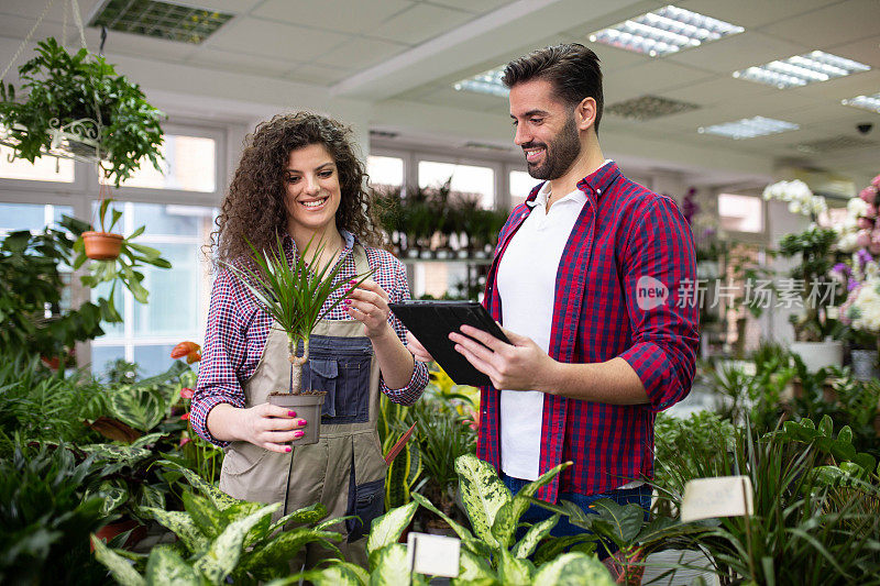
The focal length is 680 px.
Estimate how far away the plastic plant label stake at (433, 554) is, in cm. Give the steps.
Edge pixels: (407, 557), (459, 557)
Actual size ≈ 6.9 cm
Size in the image = 459 - 407 = 52 px
Distance = focal length · actual size / size in the image = 680 · 6.9 / 52 = 90.2 cm
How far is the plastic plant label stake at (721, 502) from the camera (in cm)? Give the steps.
Edge pixels: (681, 502), (753, 494)
Actual size ≈ 9.8 cm
Size in the image = √((753 - 681)² + (502 - 494)²) = 72 px
Distance = focal length · actual size / size in the image = 680 · 9.8 / 72 = 92.6 cm
